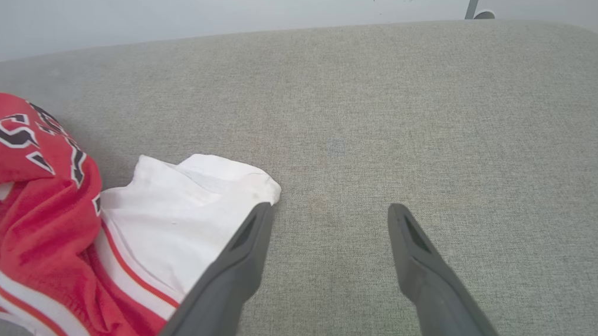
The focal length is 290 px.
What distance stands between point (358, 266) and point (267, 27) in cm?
48.8

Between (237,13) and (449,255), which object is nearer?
(449,255)

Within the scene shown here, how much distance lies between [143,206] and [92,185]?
34 mm

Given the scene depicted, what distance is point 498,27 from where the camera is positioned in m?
0.321

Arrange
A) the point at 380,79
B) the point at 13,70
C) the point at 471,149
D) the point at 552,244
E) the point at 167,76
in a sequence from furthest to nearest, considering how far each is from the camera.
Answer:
the point at 13,70 → the point at 167,76 → the point at 380,79 → the point at 471,149 → the point at 552,244

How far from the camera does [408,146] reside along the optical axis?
0.227m

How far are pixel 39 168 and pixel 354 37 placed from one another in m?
0.309

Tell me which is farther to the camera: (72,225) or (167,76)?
(167,76)

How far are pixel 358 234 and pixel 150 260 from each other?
135 millimetres

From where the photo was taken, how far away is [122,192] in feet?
0.746

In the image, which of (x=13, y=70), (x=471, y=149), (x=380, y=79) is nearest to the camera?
(x=471, y=149)

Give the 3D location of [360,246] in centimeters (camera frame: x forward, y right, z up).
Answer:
(19.0, 4.1, -5.2)

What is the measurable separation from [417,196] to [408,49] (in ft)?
0.612

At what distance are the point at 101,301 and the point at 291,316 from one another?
11.3 centimetres

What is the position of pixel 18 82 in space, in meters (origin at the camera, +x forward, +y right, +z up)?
(0.390, -0.365, 0.112)

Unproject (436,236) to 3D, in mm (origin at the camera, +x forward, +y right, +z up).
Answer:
(186, 91, -46)

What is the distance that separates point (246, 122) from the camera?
0.865 ft

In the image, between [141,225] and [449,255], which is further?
[141,225]

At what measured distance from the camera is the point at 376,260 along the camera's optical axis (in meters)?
0.184

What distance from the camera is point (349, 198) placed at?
209mm

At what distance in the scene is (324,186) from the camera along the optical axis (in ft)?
0.709

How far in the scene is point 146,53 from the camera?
1.238ft

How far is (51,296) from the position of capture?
168 millimetres
